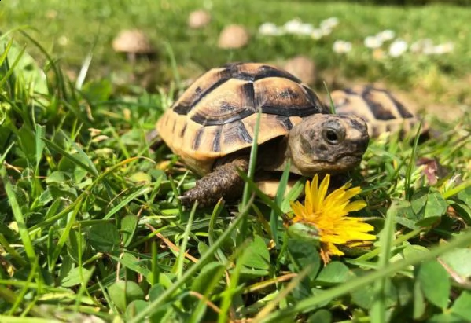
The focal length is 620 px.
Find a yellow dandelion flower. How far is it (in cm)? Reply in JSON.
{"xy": [332, 216], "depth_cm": 18.5}
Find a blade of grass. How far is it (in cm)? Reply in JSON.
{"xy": [252, 159], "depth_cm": 18.0}
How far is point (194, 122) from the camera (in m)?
0.236
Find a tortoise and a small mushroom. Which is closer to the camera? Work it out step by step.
Tortoise: at (233, 124), depth ~ 22.3 cm
Small mushroom: at (133, 44), depth ~ 44.0 cm
Compare the depths: 22.3 < 44.0
Closer to the camera: tortoise
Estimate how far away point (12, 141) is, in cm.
22.9
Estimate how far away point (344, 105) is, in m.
0.360
